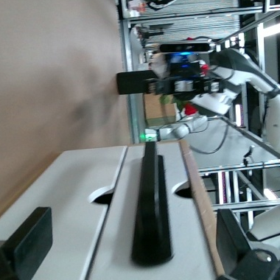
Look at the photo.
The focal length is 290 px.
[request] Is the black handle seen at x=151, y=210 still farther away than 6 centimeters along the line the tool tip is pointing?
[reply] No.
